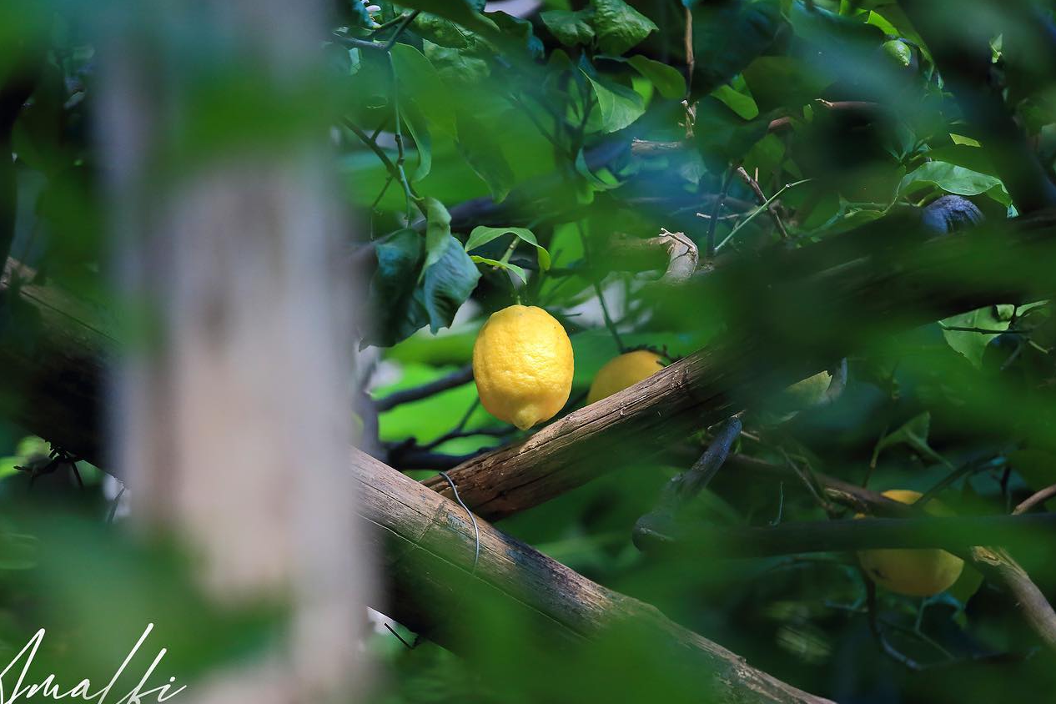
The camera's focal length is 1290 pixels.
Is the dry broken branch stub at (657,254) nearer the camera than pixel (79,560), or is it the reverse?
pixel (79,560)
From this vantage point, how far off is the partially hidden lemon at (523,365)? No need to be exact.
about 999 mm
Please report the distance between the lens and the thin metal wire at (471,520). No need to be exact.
about 973 mm
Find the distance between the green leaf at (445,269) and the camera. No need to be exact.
about 922 mm
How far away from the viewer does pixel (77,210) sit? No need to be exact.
about 559 mm
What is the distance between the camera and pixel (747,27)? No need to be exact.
about 913 mm
